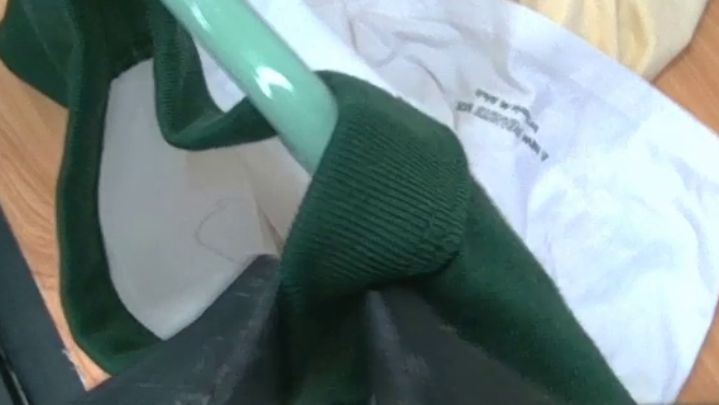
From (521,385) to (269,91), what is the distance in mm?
73

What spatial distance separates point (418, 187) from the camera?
0.13 meters

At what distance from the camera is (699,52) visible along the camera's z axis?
1.805 ft

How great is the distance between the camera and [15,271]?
0.50 metres

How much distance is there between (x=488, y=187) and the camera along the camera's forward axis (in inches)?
19.02

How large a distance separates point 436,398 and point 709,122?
507 millimetres

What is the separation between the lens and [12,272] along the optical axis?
0.50 meters

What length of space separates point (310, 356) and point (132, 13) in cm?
11.5

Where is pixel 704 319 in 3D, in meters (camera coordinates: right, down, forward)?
(0.198, 0.067, 0.479)

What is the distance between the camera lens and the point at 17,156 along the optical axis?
1.695 feet

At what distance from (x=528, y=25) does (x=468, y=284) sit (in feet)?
1.26

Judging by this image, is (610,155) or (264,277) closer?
(264,277)

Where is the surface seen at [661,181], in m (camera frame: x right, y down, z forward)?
(0.183, -0.013, 0.503)

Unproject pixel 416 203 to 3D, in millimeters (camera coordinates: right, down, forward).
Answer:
(9, 0, 126)

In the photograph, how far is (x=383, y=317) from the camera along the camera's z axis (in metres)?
0.11

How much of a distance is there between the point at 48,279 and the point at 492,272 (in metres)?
0.42

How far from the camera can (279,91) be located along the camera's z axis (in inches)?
5.57

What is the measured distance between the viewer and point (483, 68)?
510 millimetres

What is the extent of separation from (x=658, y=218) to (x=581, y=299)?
0.223 ft
